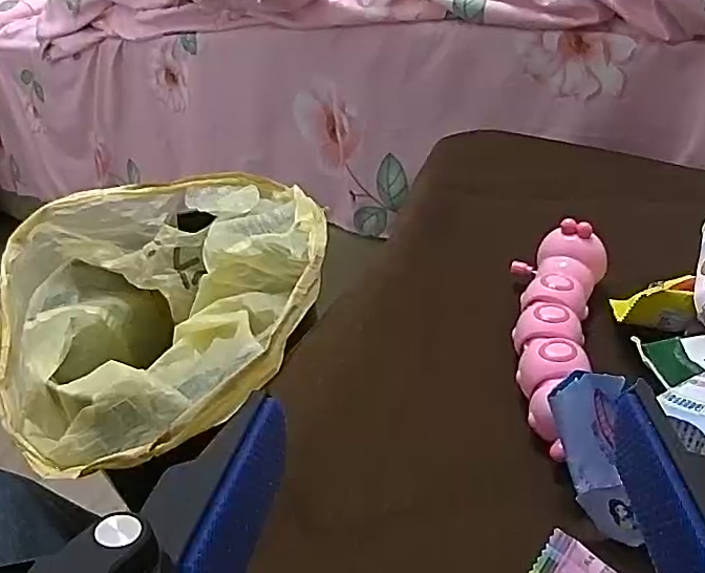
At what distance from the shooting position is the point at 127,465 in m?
0.32

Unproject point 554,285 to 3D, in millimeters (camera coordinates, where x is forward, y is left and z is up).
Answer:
(310, -99, 0)

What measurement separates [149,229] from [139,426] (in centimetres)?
19.0

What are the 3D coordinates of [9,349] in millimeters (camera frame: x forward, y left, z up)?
(390, 230, -45)

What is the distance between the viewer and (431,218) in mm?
413

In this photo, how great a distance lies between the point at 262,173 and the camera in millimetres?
878

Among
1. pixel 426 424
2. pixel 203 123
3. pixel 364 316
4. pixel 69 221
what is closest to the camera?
pixel 426 424

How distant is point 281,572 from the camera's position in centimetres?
23.0

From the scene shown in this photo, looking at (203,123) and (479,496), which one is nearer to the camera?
(479,496)

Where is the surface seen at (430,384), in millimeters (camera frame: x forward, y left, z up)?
(301, -36, -46)

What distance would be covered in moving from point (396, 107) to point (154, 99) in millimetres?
457

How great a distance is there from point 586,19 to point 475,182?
0.667 feet

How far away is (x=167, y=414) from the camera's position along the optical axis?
0.32m

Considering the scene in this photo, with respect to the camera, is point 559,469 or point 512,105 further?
point 512,105

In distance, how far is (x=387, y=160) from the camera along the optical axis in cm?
72.4

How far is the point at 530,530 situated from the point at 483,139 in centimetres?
35.0

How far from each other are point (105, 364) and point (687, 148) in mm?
489

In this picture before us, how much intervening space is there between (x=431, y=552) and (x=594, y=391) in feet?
0.28

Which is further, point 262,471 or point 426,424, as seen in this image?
point 426,424

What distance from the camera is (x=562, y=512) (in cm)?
23.6

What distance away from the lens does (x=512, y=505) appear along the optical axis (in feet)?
0.80

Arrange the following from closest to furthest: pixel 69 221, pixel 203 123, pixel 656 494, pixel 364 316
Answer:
pixel 656 494, pixel 364 316, pixel 69 221, pixel 203 123

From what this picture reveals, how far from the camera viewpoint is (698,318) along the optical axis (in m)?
0.27
